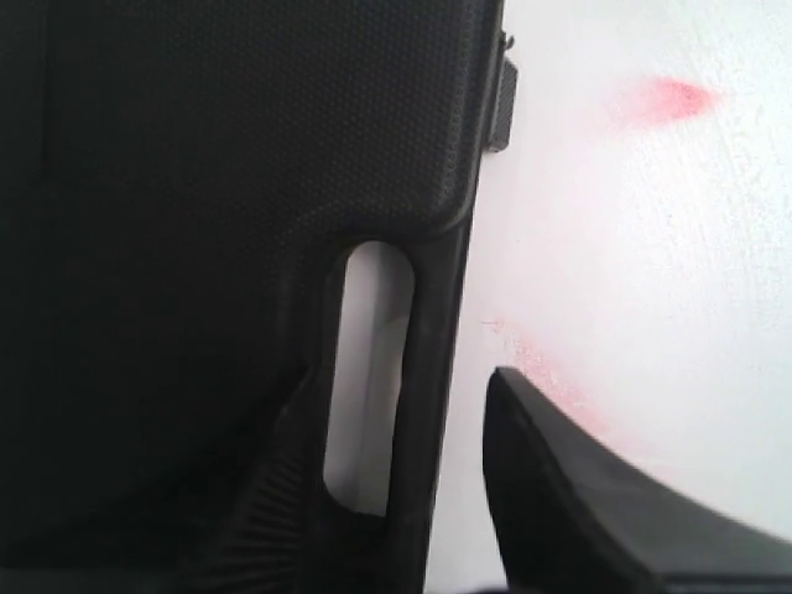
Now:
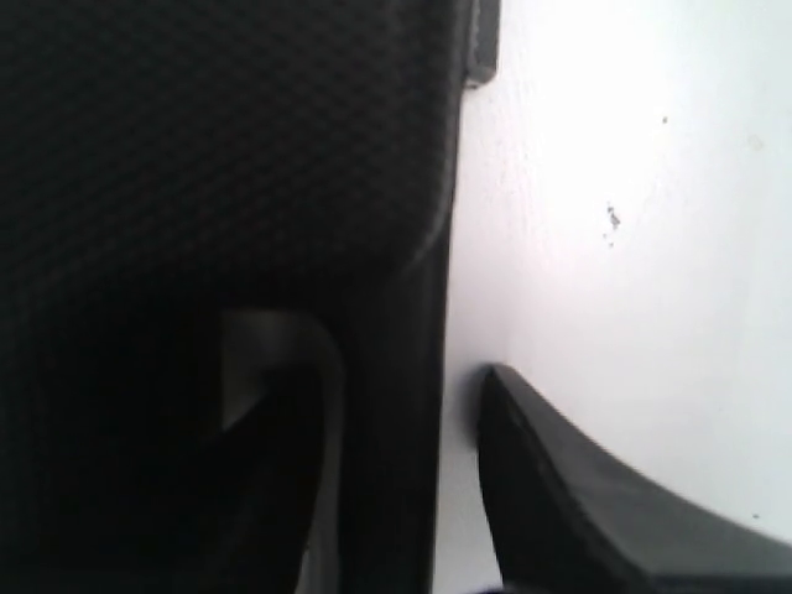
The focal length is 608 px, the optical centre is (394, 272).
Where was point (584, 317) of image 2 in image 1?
out of view
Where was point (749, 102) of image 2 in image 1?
out of view
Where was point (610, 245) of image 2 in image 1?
out of view
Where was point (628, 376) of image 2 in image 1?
out of view
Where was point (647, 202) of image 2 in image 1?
out of view
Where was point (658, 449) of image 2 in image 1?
out of view
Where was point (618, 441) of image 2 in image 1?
out of view
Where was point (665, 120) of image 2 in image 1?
out of view
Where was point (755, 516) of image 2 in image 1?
out of view
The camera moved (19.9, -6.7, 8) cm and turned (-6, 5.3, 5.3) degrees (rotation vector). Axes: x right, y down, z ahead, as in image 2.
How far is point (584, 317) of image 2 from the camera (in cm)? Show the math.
Same point in image 1: out of view, so can't triangulate
Depth ≈ 11.7 cm
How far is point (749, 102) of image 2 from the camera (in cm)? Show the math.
Same point in image 1: out of view, so can't triangulate
Depth ≈ 10.8 cm
